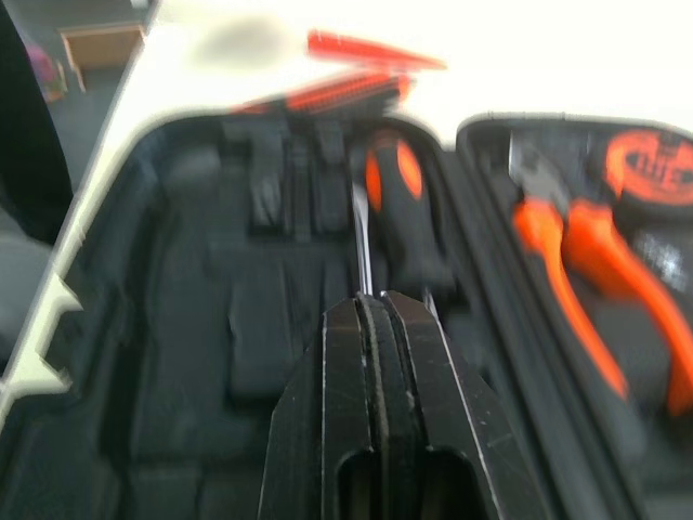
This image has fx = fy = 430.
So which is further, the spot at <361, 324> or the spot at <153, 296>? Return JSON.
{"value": "spot at <153, 296>"}

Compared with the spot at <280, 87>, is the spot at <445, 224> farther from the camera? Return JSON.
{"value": false}

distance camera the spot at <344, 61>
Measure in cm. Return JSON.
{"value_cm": 31.5}

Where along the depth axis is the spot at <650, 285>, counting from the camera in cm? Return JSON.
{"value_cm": 15.9}

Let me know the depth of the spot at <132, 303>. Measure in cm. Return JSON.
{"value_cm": 15.0}

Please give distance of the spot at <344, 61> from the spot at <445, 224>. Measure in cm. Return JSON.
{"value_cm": 19.5}

